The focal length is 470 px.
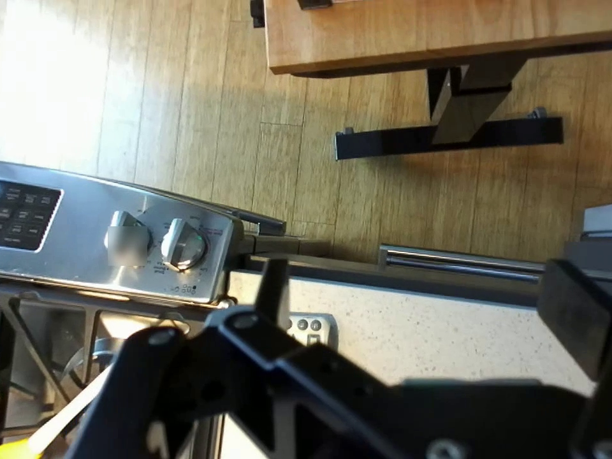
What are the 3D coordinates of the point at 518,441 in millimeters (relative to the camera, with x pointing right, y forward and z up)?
(37, 81, -37)

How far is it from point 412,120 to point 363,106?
0.500ft

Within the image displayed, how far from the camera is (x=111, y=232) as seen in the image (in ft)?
1.835

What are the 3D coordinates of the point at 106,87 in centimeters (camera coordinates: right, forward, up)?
(-65.8, 157.2, 47.1)

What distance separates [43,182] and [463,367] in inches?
22.60

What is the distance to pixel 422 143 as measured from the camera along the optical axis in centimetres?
132.5

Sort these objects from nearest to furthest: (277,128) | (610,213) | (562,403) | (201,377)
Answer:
1. (562,403)
2. (201,377)
3. (610,213)
4. (277,128)

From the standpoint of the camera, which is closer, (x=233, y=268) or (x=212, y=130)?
(x=233, y=268)

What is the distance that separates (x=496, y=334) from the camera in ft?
1.634

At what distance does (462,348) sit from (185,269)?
1.059ft

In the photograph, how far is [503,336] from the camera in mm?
496

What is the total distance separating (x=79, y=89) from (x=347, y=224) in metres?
1.008

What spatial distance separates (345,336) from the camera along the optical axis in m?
0.528

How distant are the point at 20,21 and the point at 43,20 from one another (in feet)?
0.294

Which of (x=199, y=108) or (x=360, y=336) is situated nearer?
(x=360, y=336)

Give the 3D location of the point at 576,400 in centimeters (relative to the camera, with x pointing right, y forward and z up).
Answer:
(5.4, 9.1, -3.4)

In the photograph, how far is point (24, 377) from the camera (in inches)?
23.29

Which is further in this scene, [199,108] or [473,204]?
[199,108]

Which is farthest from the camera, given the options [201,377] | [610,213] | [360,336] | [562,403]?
[610,213]

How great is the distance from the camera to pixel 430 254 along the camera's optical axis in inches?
23.03

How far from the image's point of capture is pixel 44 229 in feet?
1.991

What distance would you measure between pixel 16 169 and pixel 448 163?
1063 millimetres

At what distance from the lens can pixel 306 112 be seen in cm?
143.5
